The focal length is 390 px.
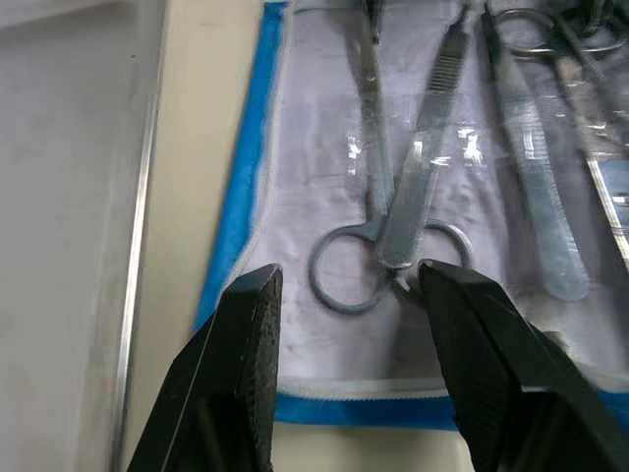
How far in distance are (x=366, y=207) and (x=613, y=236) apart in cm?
6.5

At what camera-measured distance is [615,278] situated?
0.311ft

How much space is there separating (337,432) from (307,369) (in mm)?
17

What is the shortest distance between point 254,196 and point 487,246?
0.231 ft

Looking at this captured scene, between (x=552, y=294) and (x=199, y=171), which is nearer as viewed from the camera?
(x=552, y=294)

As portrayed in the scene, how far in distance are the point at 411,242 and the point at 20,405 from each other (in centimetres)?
13.2

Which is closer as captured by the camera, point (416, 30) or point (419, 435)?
point (419, 435)

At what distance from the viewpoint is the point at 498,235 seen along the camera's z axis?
0.348 feet

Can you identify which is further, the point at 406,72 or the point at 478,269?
the point at 406,72

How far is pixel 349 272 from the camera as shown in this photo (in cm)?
10.8

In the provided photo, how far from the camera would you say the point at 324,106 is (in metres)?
0.13

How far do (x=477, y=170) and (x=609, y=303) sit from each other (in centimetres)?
4.7

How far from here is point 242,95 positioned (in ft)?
0.53

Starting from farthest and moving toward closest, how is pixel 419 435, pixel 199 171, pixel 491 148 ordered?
pixel 199 171 > pixel 491 148 > pixel 419 435

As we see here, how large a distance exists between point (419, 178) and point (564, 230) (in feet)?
0.13

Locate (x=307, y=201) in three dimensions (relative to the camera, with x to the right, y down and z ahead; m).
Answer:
(-0.003, -0.011, 0.118)

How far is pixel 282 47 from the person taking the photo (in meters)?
0.15

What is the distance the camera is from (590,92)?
0.12 meters

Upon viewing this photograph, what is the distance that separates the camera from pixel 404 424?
3.50 inches

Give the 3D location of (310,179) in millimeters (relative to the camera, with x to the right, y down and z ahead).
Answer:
(-2, -17, 121)

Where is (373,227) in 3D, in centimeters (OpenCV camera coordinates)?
(1.6, -0.2, 11.1)

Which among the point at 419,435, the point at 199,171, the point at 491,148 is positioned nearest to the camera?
the point at 419,435

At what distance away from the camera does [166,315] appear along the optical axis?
123mm
